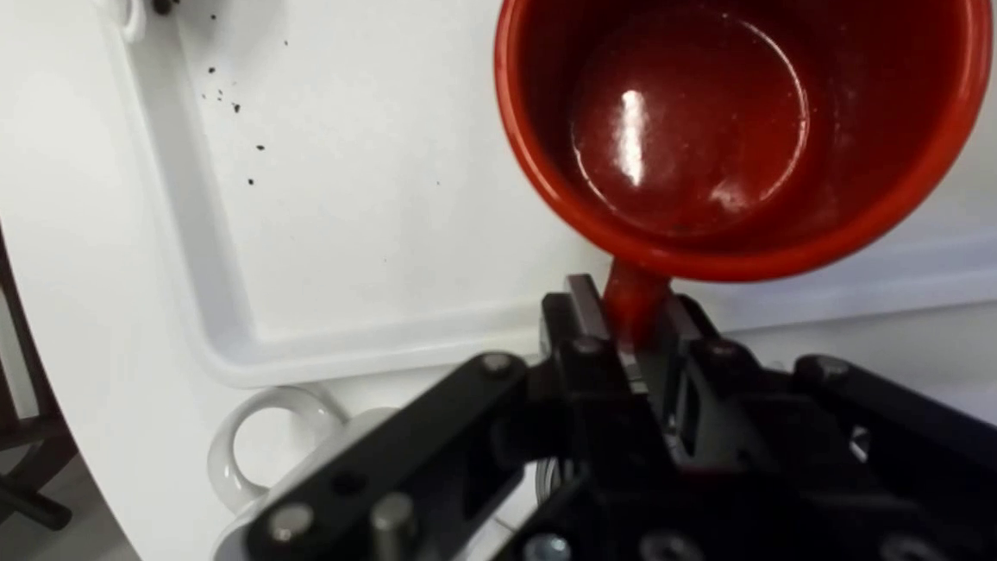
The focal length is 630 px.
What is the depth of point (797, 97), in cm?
16.9
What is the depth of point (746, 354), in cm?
13.0
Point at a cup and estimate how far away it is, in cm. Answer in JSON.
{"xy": [742, 122], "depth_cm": 17.2}
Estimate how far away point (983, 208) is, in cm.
23.6
